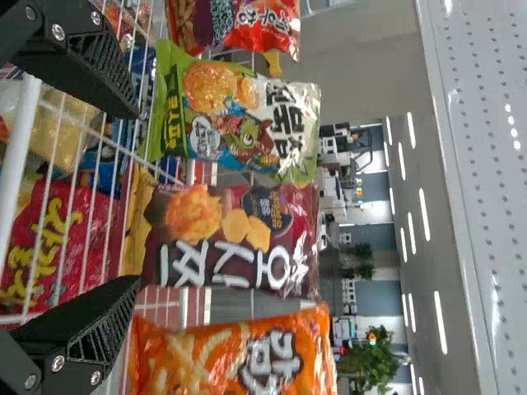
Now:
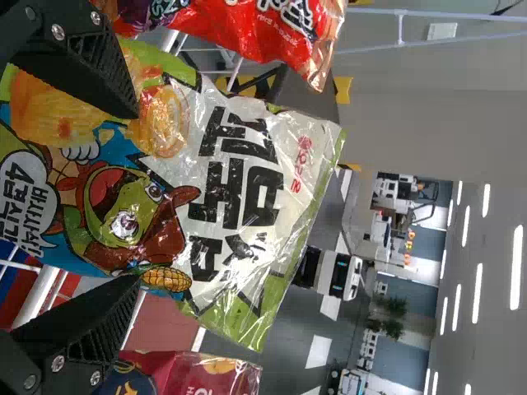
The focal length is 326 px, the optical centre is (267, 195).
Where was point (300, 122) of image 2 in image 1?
[300, 85]
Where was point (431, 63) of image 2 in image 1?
[340, 27]
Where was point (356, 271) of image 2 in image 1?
[322, 222]
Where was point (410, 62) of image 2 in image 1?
[323, 29]
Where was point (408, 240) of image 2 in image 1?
[358, 188]
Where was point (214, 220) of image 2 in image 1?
[281, 131]
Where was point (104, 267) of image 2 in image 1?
[243, 160]
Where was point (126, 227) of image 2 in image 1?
[248, 140]
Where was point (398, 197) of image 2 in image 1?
[339, 151]
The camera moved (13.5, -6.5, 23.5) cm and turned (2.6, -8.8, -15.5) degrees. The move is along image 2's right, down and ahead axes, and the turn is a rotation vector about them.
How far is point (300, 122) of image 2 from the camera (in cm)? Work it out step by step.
In image 1: (300, 85)
Lens distortion: small
Without the rotation = (300, 85) rotated by (-2.6, 8.8, 15.5) degrees = (378, 117)
Parallax in x = 378 − 300 = 78 px
Pixels from centre = 378 − 267 = 111 px
Depth = (focal length × move right − pixels from centre × move ahead) / parallax = (326 × 13.5 − 111 × 23.5) / 78 = (4401 − 2608.5) / 78 = 1792.5 / 78 = 23.0 cm
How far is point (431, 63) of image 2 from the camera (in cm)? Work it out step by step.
In image 1: (340, 27)
Lens distortion: small
Without the rotation = (340, 27) rotated by (-2.6, 8.8, 15.5) degrees = (435, 69)
Parallax in y = 69 − 63 = 6 px, too small to triangulate
Depth ≈ 144.7 cm
